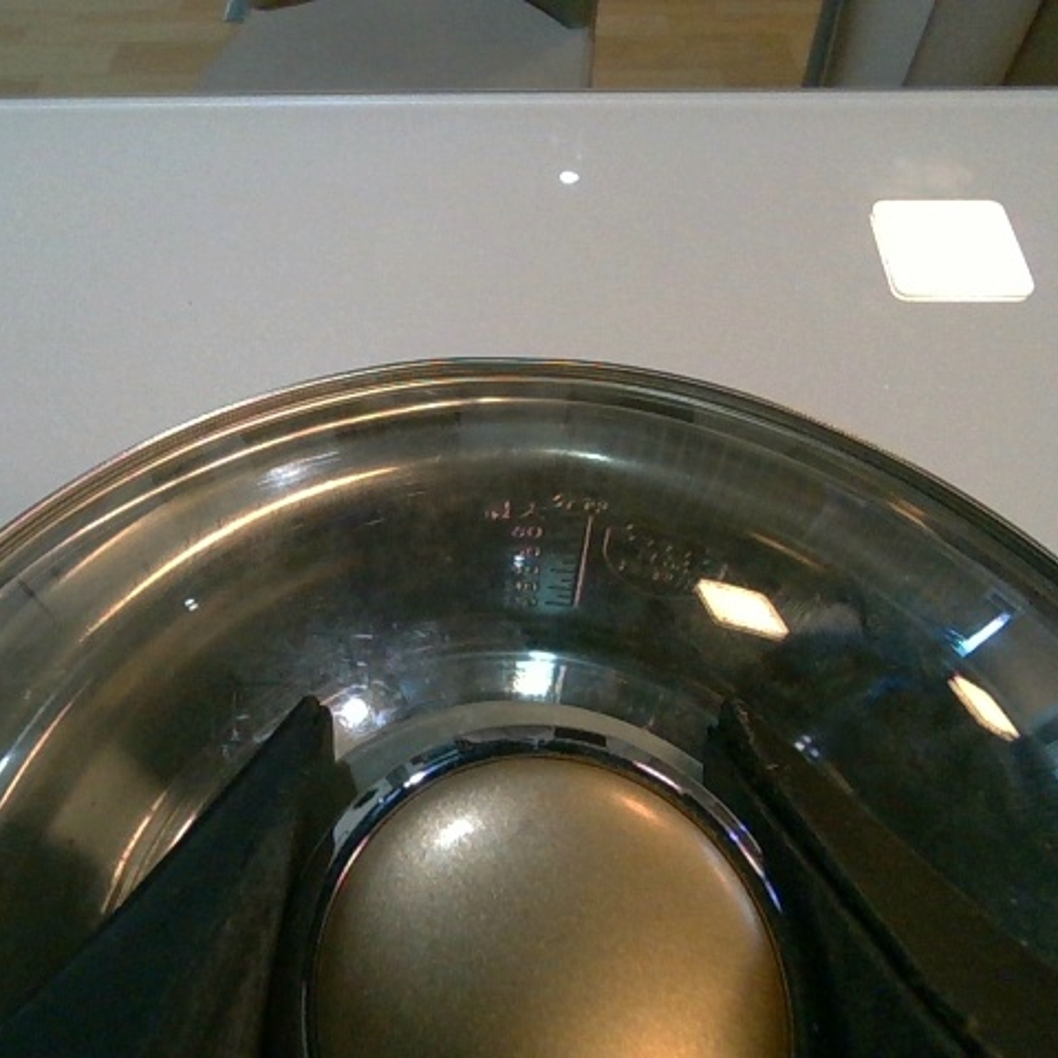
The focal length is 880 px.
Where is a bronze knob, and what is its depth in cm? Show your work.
Position in the image: (552, 929)
Opposite edges: (329, 908), (761, 908)
Apparent span = 761 - 329 = 432 px
Physical span ≈ 3.9 cm
Depth = focal length * physical span / apparent span = 880 * 3.9 / 432 = 7.9 cm
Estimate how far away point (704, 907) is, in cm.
7.8
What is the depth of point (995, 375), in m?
0.380
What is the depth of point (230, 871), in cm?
7.0
